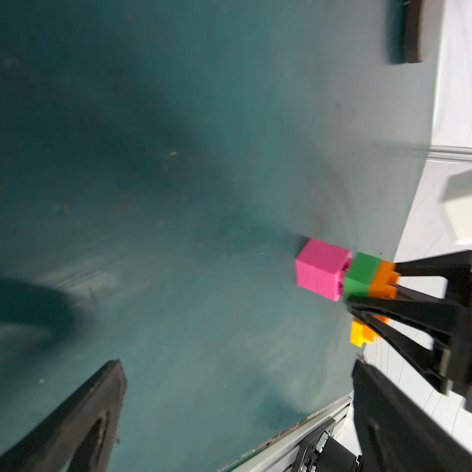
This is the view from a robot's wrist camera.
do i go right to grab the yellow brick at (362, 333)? yes
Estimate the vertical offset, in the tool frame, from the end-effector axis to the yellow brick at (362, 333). down by 9.2 cm
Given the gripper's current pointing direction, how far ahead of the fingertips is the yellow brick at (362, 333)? 10.4 cm
